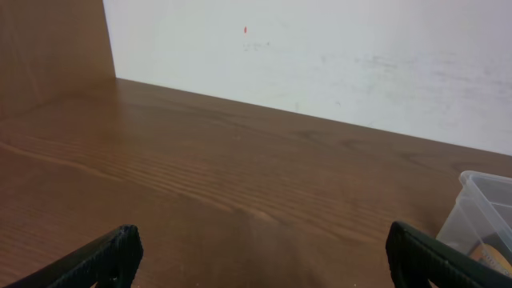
Input: How far away along the pointing direction is the container at pixel (475,232) from the gripper fingertips? Report lengths in centimeters.
Output: 10.7
Input: what's the side-to-side gap from the fingers to the container at pixel (475,232)
Report lengths in centimeters.
Output: 20.0 right
